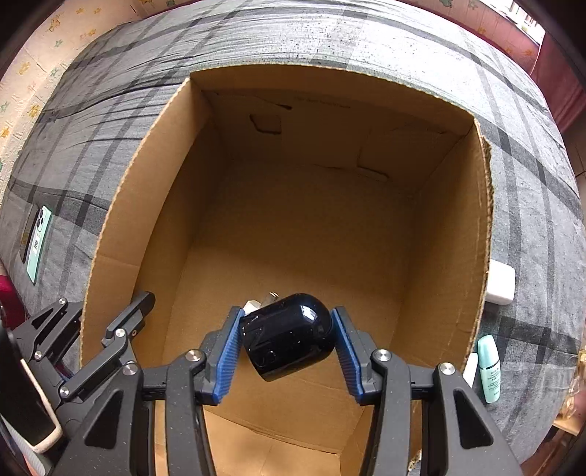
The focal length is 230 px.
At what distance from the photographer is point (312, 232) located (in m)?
0.203

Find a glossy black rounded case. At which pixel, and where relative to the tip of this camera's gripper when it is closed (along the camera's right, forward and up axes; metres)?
(289,337), offset (-0.001, -0.035, 0.000)

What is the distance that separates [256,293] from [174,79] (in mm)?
416

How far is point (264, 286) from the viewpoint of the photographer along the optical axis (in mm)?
200

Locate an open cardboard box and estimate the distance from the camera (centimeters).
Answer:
(121, 234), 12.1 centimeters

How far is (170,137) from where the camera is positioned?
0.135 m

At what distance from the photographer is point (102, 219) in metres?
0.238

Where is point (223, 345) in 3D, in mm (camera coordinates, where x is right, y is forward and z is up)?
(-26, 82, -36)

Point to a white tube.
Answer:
[471,370]

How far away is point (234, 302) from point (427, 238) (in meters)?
0.179

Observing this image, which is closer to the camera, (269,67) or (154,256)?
(269,67)

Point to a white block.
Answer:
[500,282]

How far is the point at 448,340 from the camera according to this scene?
9.2 cm

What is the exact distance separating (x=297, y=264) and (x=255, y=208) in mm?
69

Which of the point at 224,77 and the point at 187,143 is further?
the point at 187,143

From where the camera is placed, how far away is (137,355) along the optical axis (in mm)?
159

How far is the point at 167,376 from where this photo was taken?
6.0cm

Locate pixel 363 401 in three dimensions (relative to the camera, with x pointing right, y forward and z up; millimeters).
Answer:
(25, 61, -49)

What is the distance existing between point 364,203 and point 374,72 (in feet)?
0.751

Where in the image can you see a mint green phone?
(39, 242)

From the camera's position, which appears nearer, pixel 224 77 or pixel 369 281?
pixel 224 77

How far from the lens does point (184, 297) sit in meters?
0.208

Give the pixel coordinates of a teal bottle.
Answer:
(489, 366)
